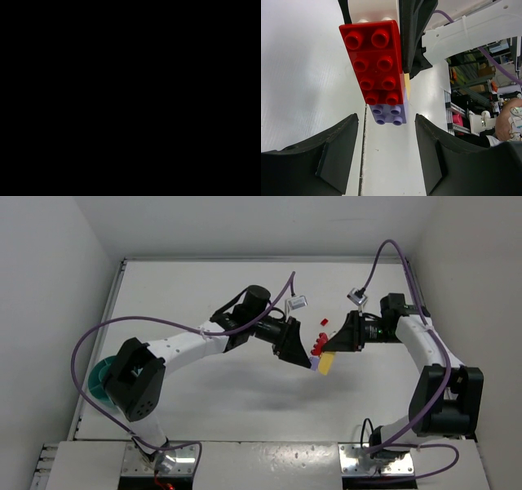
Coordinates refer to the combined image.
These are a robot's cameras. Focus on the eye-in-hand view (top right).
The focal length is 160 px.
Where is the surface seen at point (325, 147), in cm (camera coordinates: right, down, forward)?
(-3.4, 2.5, 8.0)

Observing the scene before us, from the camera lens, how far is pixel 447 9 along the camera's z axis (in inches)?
23.88

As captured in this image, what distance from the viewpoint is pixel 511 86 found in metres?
2.451

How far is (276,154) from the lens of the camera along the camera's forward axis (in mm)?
47

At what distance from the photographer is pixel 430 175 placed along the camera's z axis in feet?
0.311

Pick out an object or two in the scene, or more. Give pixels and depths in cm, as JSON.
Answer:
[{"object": "small lilac studded brick", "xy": [388, 114], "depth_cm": 13.4}, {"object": "red studded plastic block", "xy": [377, 61], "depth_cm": 10.0}]

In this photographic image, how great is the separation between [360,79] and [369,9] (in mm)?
43

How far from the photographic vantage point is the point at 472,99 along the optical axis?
2738 millimetres

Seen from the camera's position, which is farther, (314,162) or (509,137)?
(509,137)

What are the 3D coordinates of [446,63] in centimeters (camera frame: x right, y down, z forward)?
(32.4, -20.9, 96.2)

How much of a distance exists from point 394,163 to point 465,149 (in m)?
0.406

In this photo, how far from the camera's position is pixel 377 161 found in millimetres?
395

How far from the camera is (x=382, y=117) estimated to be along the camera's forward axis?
135mm

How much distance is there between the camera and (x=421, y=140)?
12.2 cm

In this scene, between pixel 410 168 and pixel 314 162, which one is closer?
pixel 314 162

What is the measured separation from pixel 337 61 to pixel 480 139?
960 millimetres

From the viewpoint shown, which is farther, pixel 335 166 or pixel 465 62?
pixel 465 62

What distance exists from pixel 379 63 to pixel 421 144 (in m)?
0.070
